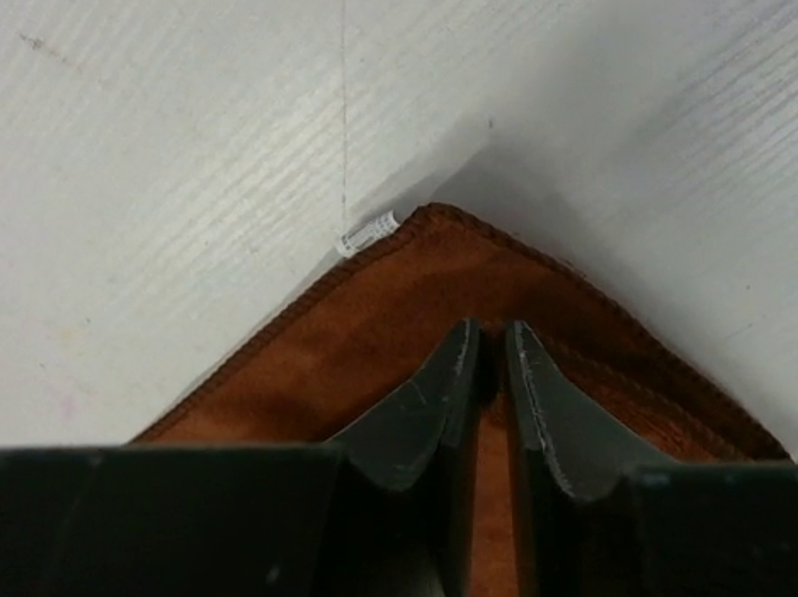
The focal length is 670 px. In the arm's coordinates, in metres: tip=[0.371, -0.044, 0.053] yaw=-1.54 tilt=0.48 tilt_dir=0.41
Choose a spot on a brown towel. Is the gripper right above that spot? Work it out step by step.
Brown towel: at (349, 341)
Spot straight below the gripper: (517, 267)
Gap right in the picture ≈ -0.054 m
Gap up in the picture ≈ -0.032 m
Picture right, in the arm's axes = (cos(yaw), sin(yaw)) = (cos(-1.54), sin(-1.54)) = (0.031, -1.000)
Picture up, in the arm's axes = (-sin(yaw), cos(yaw)) = (1.000, 0.031)
Move = gap right * picture right + gap up * picture up = -0.054 * (0.031, -1.000) + (-0.032) * (1.000, 0.031) = (-0.034, 0.053) m
Goal = tip + move = (0.371, -0.044) + (-0.034, 0.053) = (0.337, 0.009) m
Distance to move = sqrt((-0.034)^2 + 0.053^2) = 0.063 m
Lined up (within 0.02 m)? 0.063 >= 0.02, so no
